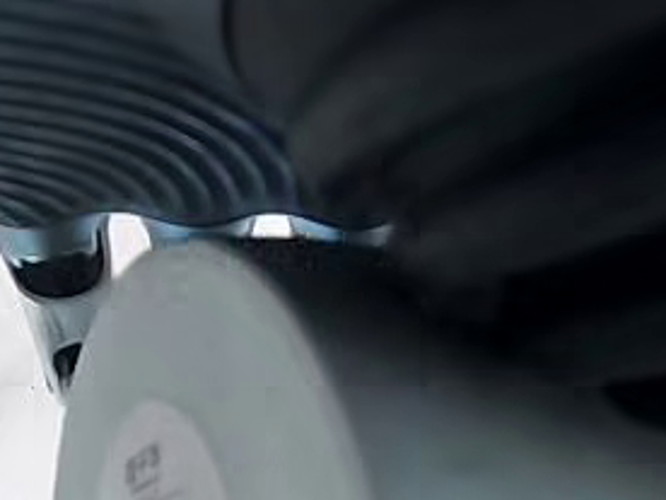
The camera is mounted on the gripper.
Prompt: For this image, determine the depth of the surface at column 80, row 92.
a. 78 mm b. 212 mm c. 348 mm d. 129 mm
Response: a. 78 mm

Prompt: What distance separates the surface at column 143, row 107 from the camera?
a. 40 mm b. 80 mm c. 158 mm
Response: b. 80 mm

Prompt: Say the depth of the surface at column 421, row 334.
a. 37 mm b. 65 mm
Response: b. 65 mm

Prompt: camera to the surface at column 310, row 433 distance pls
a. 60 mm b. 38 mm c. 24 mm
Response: a. 60 mm

